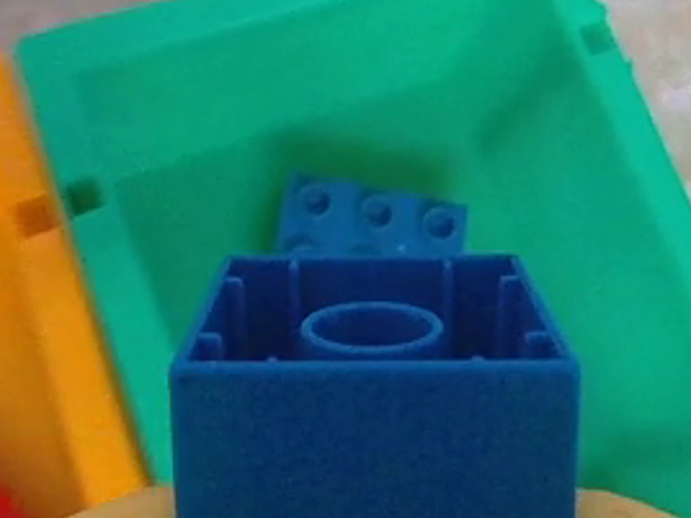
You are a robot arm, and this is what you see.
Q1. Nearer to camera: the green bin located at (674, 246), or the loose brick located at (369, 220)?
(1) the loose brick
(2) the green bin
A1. 2

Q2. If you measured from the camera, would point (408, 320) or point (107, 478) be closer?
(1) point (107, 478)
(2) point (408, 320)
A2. 2

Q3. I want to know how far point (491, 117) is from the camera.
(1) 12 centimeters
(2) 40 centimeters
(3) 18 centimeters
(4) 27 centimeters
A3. 4

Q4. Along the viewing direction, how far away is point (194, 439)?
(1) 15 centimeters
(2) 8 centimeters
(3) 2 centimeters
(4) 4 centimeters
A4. 2

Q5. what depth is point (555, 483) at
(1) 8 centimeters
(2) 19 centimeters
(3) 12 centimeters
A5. 1

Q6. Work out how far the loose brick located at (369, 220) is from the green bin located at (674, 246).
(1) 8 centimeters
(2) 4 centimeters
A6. 1

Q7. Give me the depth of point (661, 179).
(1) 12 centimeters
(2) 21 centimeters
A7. 2

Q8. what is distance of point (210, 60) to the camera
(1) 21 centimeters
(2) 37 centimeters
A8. 1

